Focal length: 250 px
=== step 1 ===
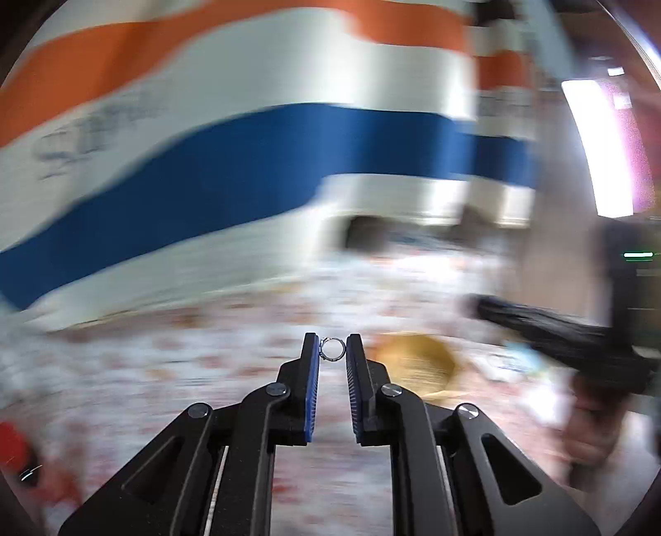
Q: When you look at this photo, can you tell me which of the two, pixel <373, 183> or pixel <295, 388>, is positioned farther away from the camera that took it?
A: Pixel <373, 183>.
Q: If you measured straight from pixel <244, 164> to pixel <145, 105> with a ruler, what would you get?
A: 3.9 inches.
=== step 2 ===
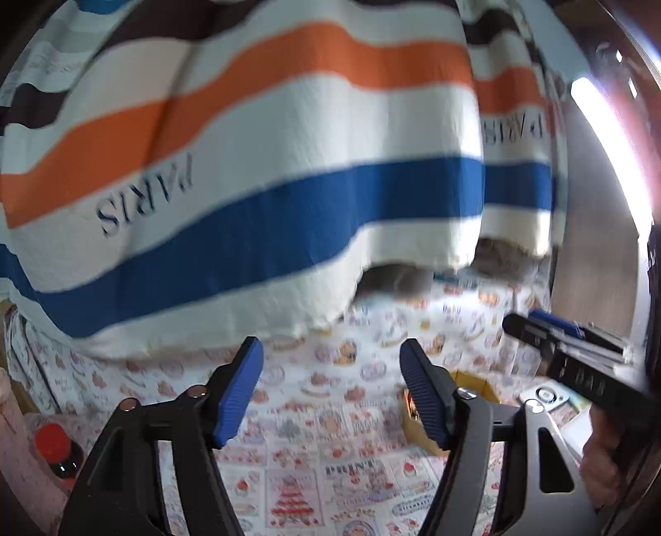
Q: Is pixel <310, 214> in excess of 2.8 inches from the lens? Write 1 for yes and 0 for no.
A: 1
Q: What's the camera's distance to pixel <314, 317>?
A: 7.4 inches.
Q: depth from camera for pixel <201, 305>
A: 7.2 inches.
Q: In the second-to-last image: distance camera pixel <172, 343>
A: 9.2 inches.
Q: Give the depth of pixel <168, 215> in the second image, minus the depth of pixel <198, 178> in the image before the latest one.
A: 2.8 inches.
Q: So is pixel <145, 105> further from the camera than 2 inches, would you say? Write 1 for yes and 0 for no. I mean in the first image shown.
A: 1
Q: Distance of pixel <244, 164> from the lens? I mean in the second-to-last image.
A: 4.9 inches.
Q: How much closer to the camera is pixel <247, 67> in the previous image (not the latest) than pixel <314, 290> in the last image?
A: 3.1 inches.
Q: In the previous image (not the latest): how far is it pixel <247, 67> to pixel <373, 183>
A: 6.3 inches.
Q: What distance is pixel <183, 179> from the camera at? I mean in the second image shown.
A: 7.2 inches.
